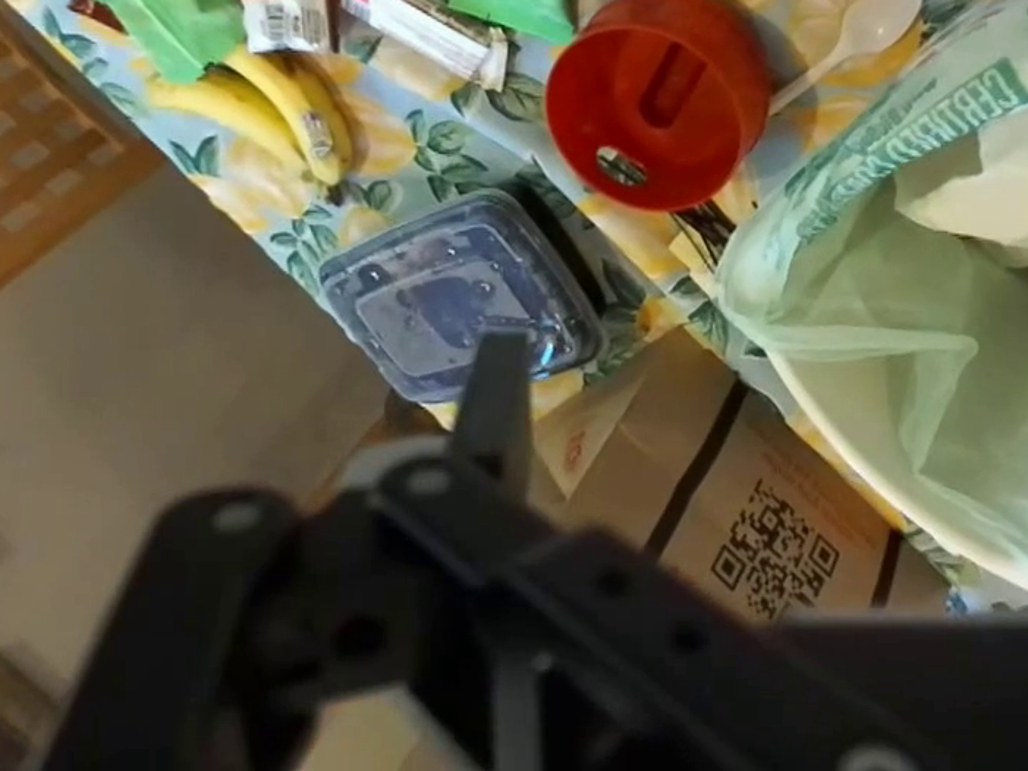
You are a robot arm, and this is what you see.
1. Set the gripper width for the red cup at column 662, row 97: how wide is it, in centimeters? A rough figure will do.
14 centimeters
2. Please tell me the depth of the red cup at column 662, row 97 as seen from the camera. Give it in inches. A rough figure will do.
26 inches
